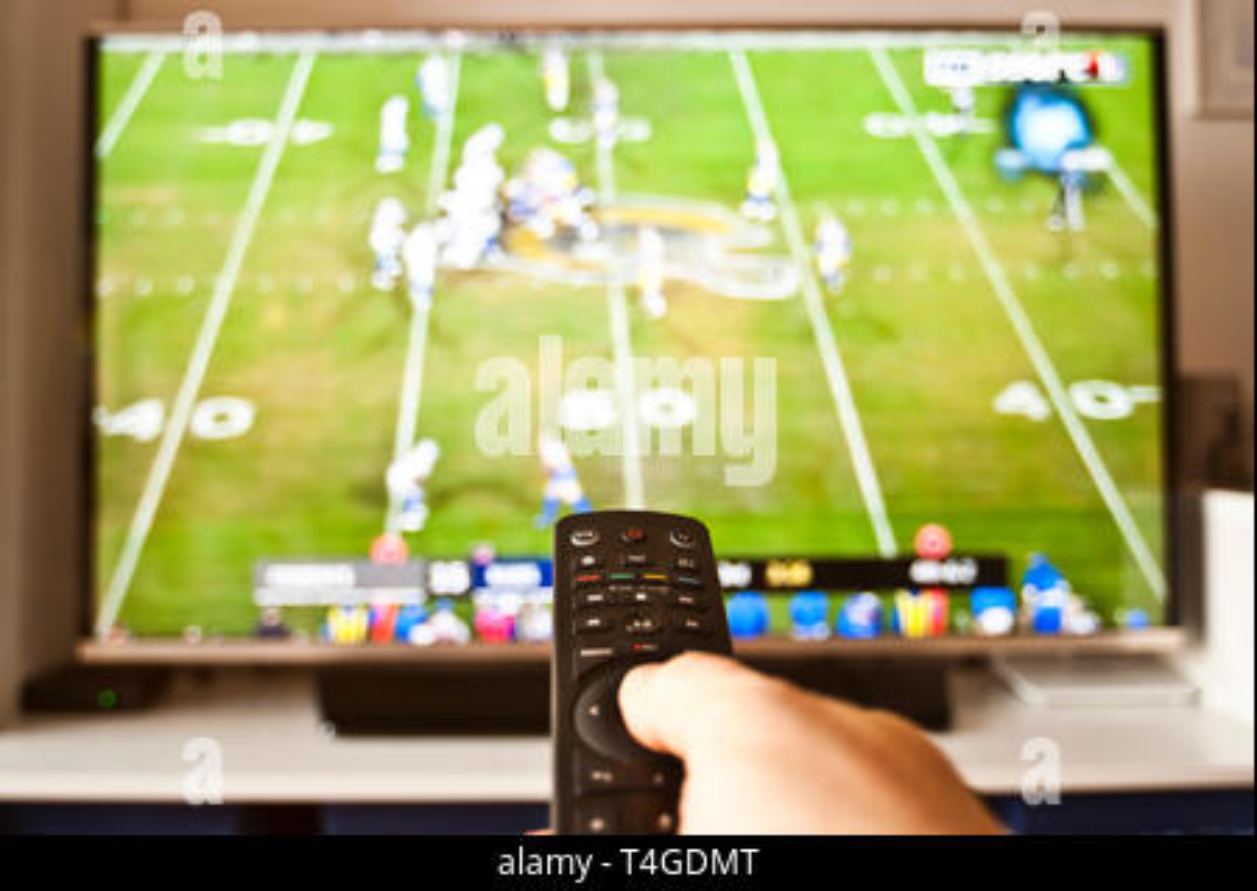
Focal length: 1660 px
Operator: wondering how long the tv frame is
Robot: 3.6 ft, roughly.
Operator: How far back from the lens is the television?
Robot: Somewhere near 5.5 ft.
Operator: Where along the depth axis is the tv frame, counting from the camera?
Robot: About 5.5 ft from the camera.
Operator: How long is the television at its longest point?
Robot: About 3.6 ft, I think.
